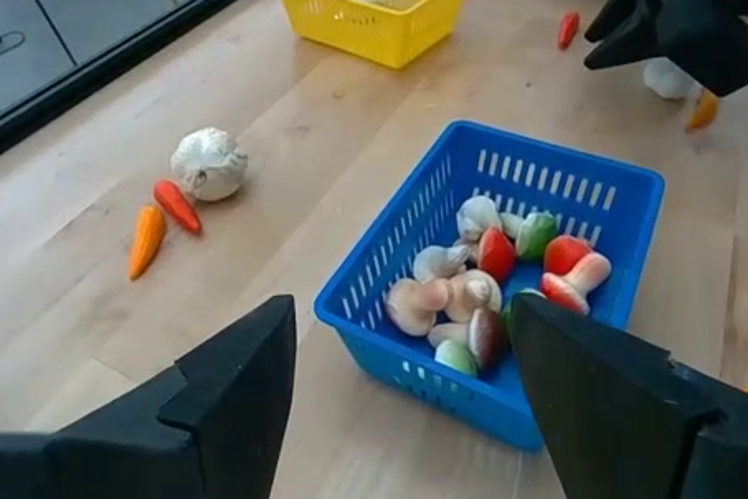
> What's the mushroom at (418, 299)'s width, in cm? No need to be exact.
3 cm
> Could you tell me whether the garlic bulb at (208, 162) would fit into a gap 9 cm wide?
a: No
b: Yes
b
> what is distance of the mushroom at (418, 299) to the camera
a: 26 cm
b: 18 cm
a
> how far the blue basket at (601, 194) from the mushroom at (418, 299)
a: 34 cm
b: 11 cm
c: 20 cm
b
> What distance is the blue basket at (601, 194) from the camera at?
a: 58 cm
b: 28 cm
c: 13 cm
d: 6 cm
b
